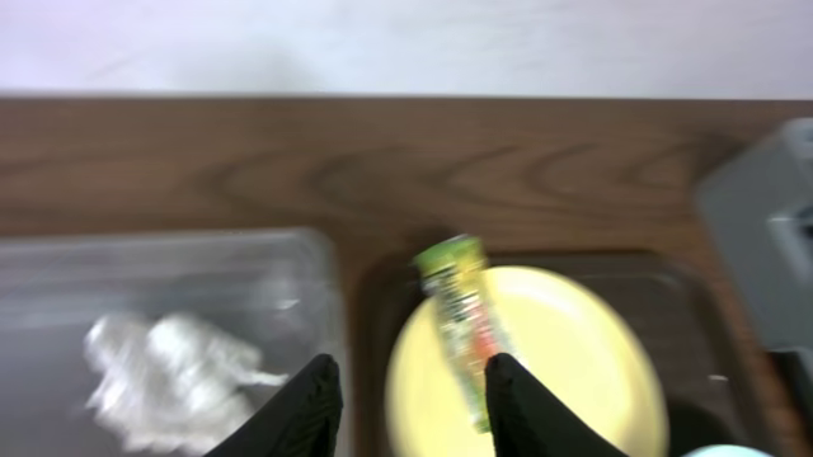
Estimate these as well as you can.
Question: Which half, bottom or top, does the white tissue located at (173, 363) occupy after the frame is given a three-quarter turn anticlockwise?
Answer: Top

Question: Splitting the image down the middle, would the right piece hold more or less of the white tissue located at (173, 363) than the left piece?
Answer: Less

